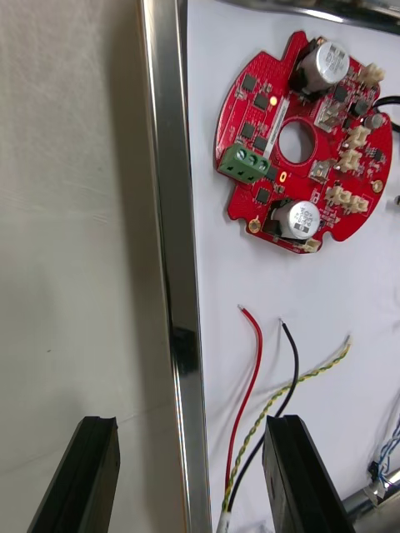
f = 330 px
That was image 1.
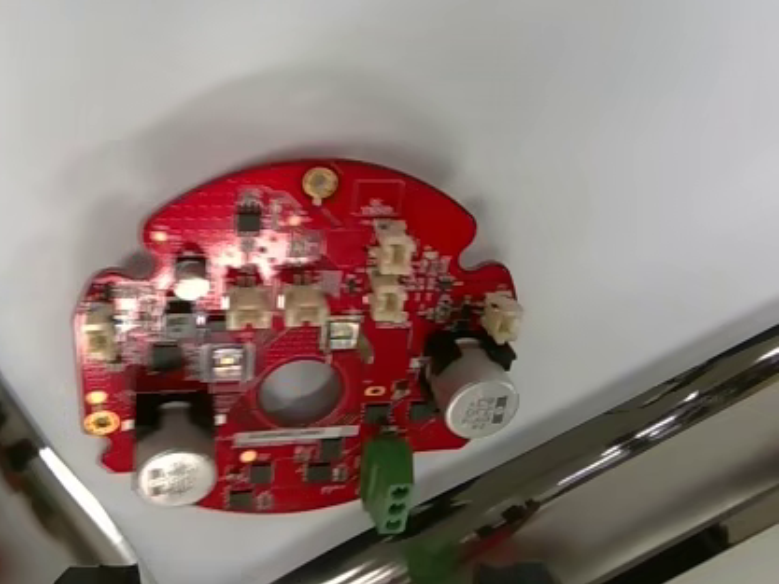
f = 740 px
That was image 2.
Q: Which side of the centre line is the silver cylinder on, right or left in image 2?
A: Left.
